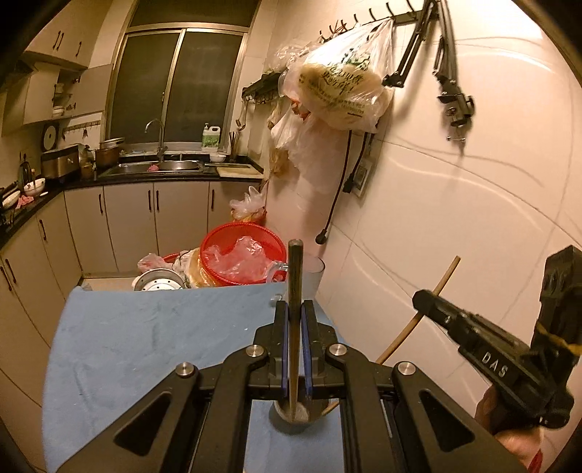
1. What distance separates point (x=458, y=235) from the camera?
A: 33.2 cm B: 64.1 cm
A
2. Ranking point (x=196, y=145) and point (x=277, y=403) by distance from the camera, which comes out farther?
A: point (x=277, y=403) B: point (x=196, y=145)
B
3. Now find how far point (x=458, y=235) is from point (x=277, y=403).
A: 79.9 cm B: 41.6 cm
B
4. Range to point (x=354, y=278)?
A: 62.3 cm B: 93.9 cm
A
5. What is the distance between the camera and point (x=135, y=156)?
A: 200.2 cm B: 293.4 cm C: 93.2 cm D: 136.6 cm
D
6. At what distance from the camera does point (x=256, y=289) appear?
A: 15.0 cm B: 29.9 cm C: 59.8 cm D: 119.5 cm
C
